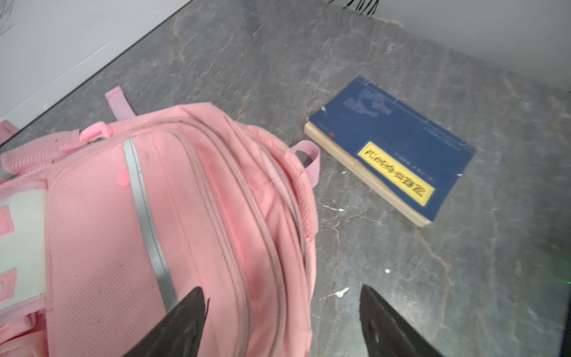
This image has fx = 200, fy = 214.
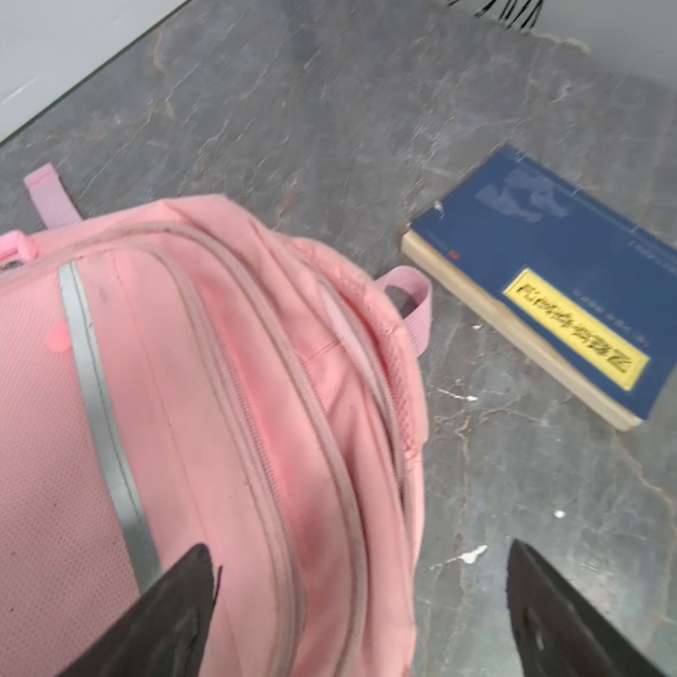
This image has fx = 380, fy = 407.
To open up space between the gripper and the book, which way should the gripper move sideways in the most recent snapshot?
Left.
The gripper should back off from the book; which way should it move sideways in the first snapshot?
Left.
